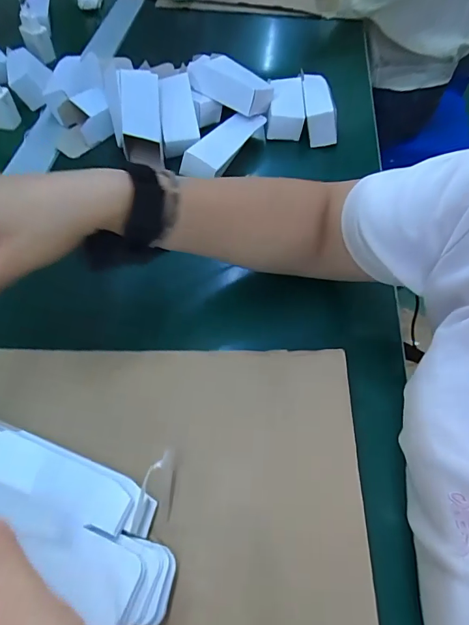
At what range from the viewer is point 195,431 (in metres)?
0.33

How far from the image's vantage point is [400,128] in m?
0.93

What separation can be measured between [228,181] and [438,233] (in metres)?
0.15

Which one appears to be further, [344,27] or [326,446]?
[344,27]

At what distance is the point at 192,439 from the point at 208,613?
0.12 metres

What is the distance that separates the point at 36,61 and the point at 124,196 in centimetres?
52.1

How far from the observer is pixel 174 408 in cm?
33.1

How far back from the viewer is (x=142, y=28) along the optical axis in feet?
2.63

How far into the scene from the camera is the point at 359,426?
326 millimetres

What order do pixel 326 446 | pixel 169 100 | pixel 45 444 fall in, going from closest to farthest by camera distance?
pixel 45 444 < pixel 326 446 < pixel 169 100

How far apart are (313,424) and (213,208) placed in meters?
0.19

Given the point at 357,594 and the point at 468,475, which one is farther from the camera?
the point at 357,594

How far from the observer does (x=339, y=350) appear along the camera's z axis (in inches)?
13.28

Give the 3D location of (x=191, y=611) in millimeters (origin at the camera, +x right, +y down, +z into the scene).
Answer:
(-29, 199, 272)

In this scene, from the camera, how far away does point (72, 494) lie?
0.27 metres

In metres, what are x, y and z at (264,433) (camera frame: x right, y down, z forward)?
(0.025, 0.099, 0.331)

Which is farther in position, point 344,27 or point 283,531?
point 344,27

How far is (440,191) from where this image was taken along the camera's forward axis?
9.68 inches

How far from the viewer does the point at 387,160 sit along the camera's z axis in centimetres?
100.7

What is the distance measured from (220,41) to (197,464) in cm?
86.6

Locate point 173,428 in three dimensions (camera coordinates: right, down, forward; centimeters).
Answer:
(-4.9, 9.3, 32.7)

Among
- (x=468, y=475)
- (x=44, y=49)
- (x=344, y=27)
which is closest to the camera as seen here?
(x=468, y=475)

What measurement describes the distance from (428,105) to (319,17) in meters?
0.33
